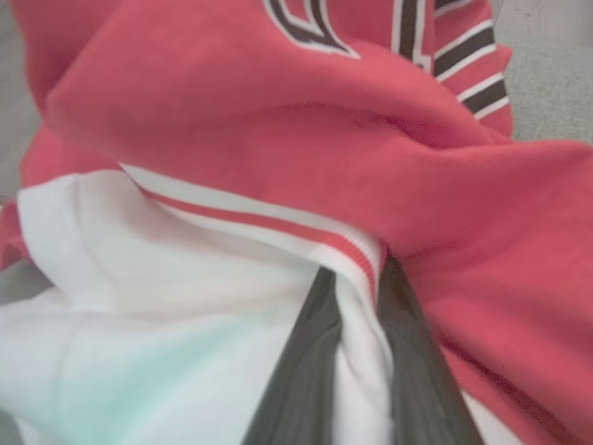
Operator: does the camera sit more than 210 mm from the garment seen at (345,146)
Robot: nope
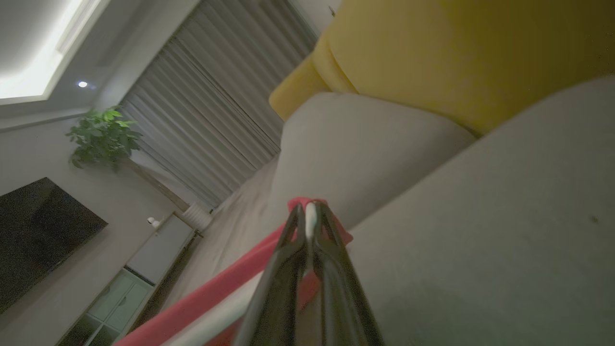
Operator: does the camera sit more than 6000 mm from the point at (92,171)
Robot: nope
